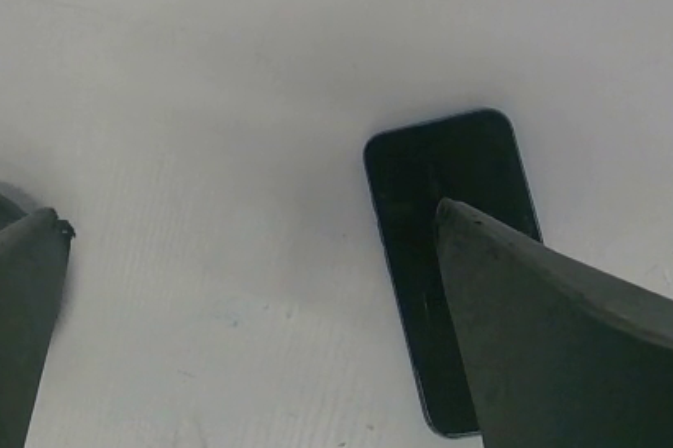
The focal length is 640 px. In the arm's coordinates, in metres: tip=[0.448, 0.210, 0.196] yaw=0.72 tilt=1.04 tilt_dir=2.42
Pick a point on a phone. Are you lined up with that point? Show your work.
Phone: pixel (460, 158)
Spot straight below the gripper: (332, 227)
Gap right in the image ≈ 0.062 m
Gap up in the image ≈ 0.032 m
Image right, in the arm's axes = (cos(yaw), sin(yaw)) = (cos(0.72), sin(0.72)) = (0.752, 0.659)
Image up, in the arm's axes = (-sin(yaw), cos(yaw)) = (-0.659, 0.752)
Move = gap right * image right + gap up * image up = 0.062 * (0.752, 0.659) + 0.032 * (-0.659, 0.752) = (0.026, 0.065) m
New position = tip + move = (0.448, 0.210) + (0.026, 0.065) = (0.474, 0.275) m
Distance to move = sqrt(0.026^2 + 0.065^2) = 0.070 m
Lined up (within 0.02 m)? 0.070 >= 0.02, so no
